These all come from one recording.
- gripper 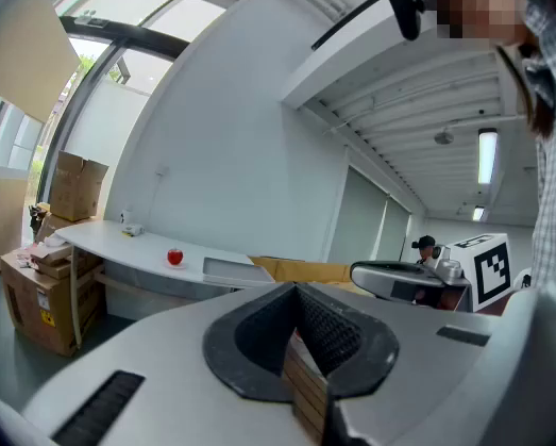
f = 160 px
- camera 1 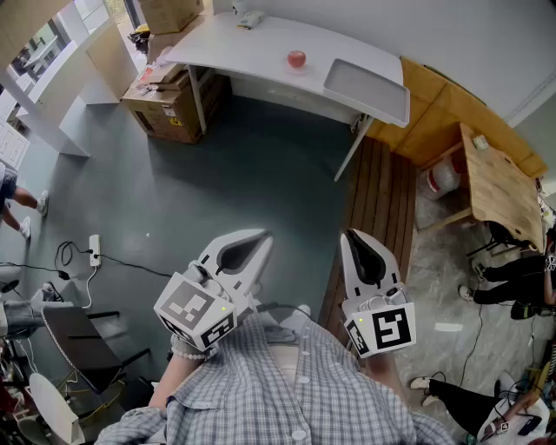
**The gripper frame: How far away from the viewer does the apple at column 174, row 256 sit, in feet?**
2.4

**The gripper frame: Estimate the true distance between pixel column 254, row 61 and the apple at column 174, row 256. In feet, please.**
6.5

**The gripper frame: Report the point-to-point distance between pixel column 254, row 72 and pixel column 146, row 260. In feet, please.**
6.2

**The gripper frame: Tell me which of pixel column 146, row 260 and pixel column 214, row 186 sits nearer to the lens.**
pixel column 146, row 260

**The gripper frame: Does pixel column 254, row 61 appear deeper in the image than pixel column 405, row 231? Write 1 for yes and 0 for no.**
0

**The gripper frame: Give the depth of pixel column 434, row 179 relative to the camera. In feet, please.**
7.2

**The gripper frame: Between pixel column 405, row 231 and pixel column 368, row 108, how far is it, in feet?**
13.0

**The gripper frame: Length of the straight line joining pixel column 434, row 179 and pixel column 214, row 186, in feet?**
12.1

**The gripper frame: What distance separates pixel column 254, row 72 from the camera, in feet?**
4.2

